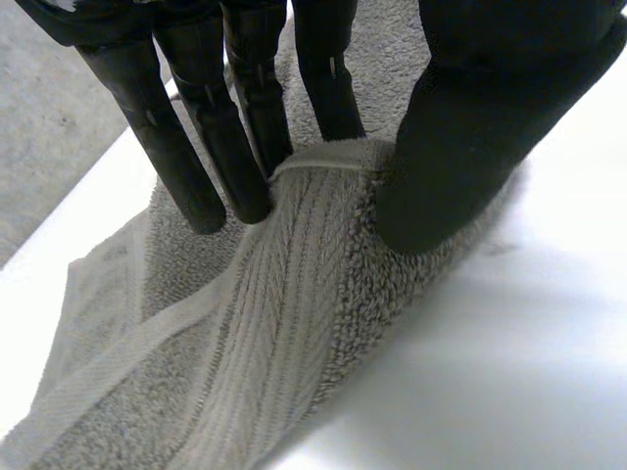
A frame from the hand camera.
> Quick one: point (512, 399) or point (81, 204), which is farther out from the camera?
Point (81, 204).
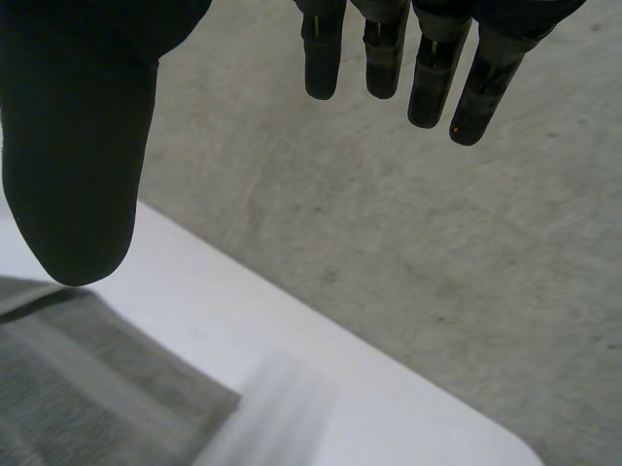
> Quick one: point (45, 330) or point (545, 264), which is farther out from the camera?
Point (545, 264).
